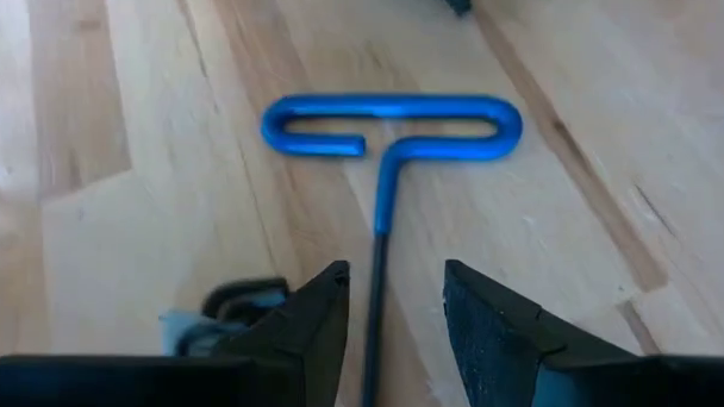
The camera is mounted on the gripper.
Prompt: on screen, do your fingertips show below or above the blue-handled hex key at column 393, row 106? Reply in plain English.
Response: In the camera image, the fingertips are below the blue-handled hex key at column 393, row 106.

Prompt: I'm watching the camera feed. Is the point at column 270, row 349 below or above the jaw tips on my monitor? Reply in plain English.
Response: In the picture, the point at column 270, row 349 is below the jaw tips.

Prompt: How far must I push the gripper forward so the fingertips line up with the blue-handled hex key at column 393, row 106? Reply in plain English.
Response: Moving straight along its axis, the tool tip reaches the level of the blue-handled hex key at column 393, row 106 after 6.7 cm.

